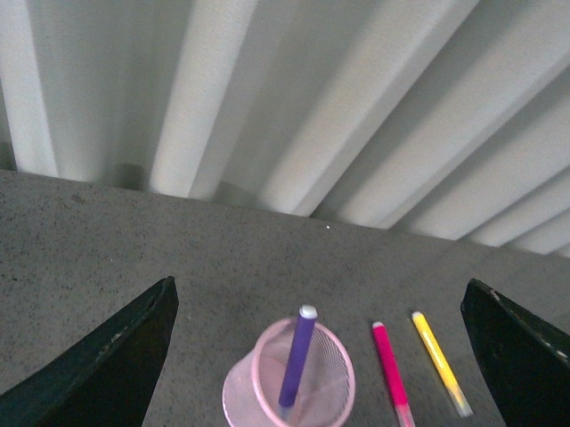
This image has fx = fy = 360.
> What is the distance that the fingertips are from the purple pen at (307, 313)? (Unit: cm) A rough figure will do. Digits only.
19
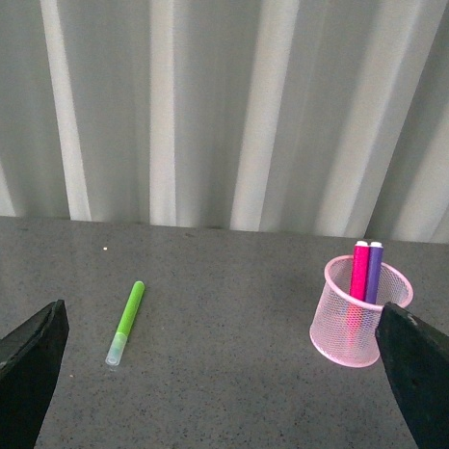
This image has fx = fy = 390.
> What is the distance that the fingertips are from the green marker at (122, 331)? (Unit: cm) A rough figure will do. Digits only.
37
